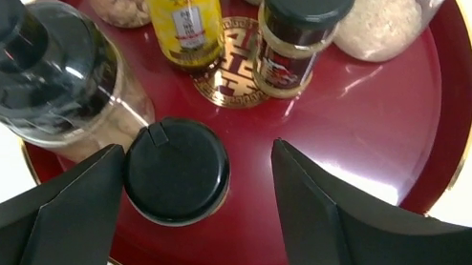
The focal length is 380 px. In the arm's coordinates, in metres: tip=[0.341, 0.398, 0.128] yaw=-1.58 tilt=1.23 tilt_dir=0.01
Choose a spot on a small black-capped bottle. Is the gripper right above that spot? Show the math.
Small black-capped bottle: at (177, 161)
Where the gripper would land: (197, 151)
Offset right in the picture ~ -0.006 m
Offset up in the picture ~ -0.006 m
Picture right, in the arm's axes = (cos(yaw), sin(yaw)) = (cos(-1.58), sin(-1.58)) = (-0.009, -1.000)
Picture up, in the arm's axes = (-sin(yaw), cos(yaw)) = (1.000, -0.009)
Move = offset right * picture right + offset up * picture up = -0.006 * (-0.009, -1.000) + (-0.006) * (1.000, -0.009) = (-0.006, 0.006) m
Target = tip + move = (0.341, 0.398) + (-0.006, 0.006) = (0.335, 0.404) m
Length of the move = sqrt((-0.006)**2 + 0.006**2) = 0.008 m
Lined up (within 0.02 m)? 0.008 < 0.02, so yes
